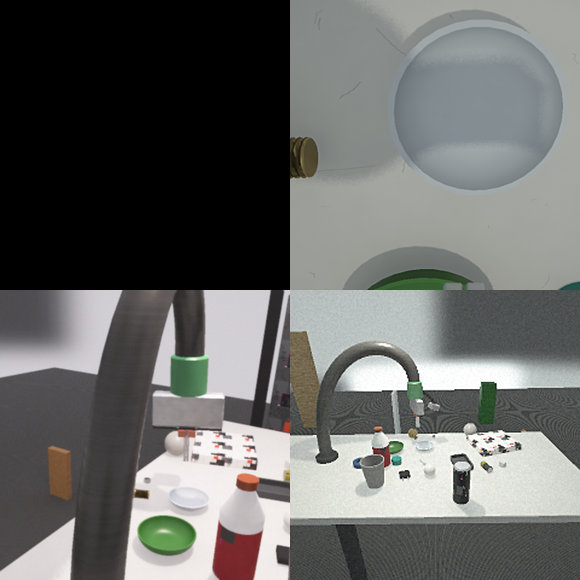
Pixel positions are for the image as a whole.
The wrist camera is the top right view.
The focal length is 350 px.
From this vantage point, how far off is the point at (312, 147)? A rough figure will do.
17 centimetres
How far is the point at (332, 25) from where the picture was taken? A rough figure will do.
17 centimetres
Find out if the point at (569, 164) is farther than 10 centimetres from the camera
yes
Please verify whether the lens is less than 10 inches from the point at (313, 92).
yes
